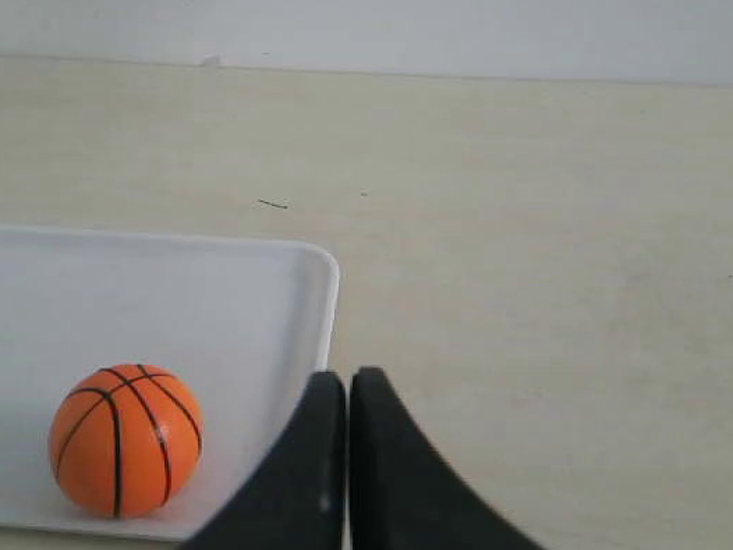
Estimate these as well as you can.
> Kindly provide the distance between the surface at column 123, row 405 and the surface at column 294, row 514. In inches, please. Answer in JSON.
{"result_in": 8.1}
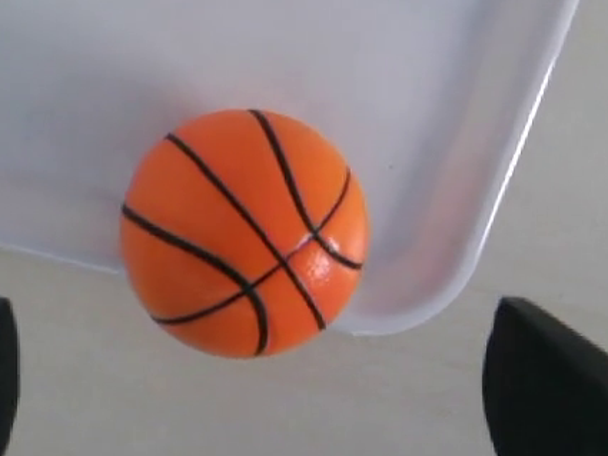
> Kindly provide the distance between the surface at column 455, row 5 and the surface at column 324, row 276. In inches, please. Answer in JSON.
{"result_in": 3.7}
